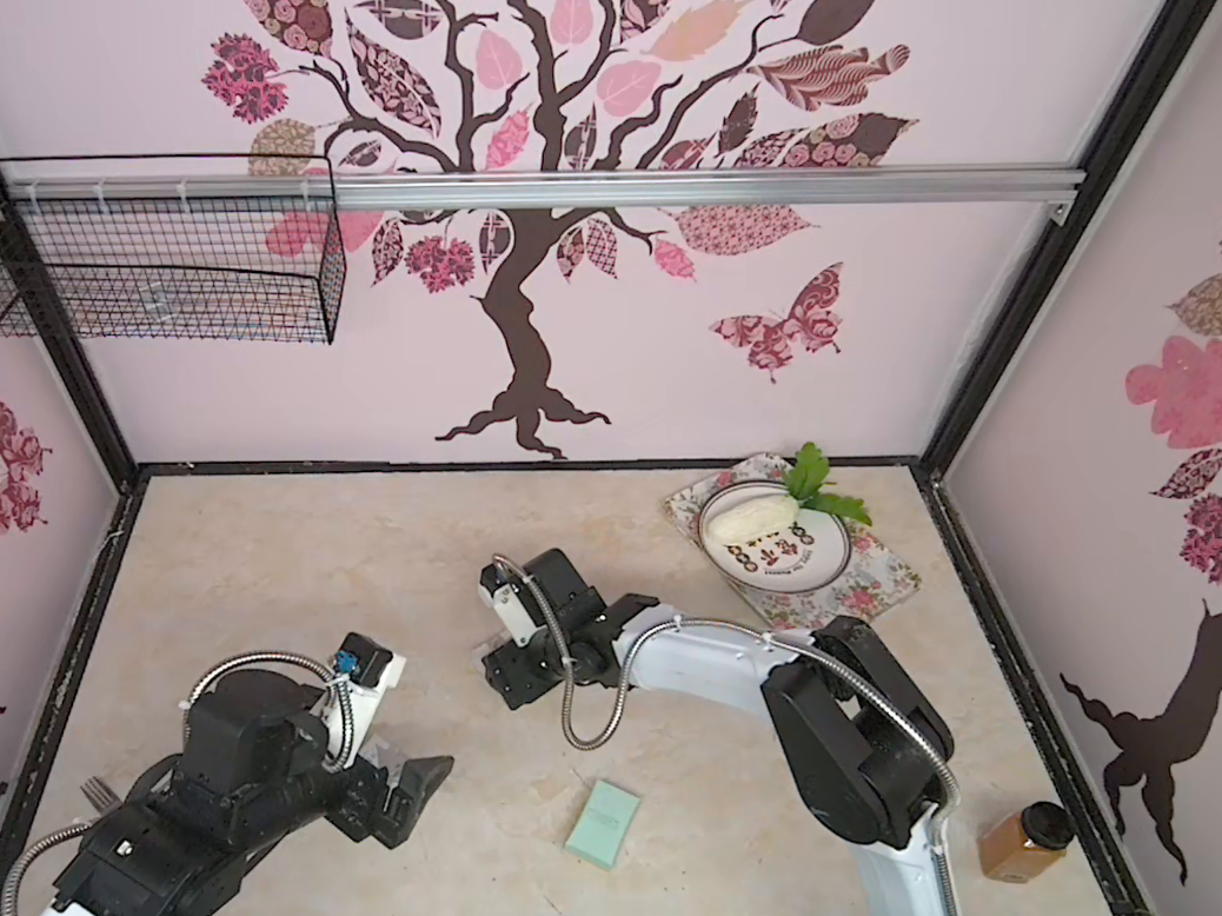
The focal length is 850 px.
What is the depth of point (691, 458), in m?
1.251
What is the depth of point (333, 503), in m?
1.201
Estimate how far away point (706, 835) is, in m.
0.891
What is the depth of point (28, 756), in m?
1.001
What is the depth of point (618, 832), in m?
0.867
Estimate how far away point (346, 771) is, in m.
0.631
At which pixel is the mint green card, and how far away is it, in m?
(609, 811), 0.885 m
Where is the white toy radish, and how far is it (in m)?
(809, 472), 1.165 m
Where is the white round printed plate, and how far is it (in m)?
(818, 543), 1.131 m
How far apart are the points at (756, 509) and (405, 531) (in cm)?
46.6
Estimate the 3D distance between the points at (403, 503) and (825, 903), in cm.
71.2
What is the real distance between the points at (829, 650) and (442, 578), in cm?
59.7
